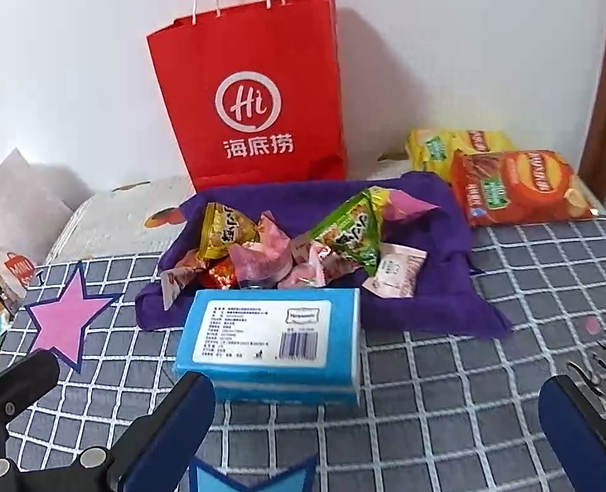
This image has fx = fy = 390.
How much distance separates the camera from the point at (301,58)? about 418 millimetres
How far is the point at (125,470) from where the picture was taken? about 68 millimetres
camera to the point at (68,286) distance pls about 489 millimetres
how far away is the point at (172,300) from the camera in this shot about 383 millimetres
